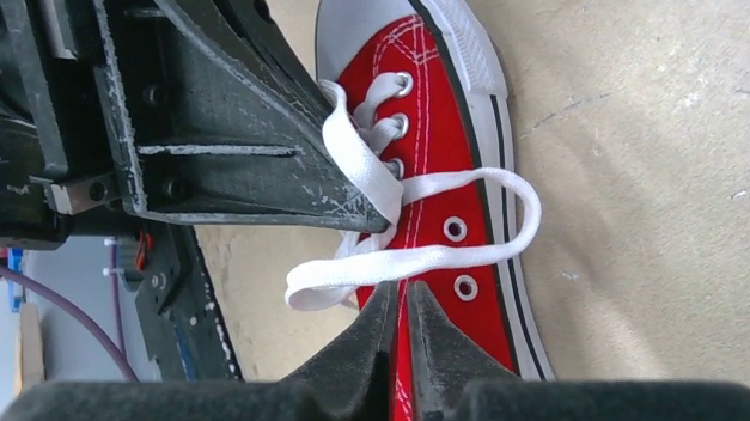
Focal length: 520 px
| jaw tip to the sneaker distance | 7.8 centimetres |
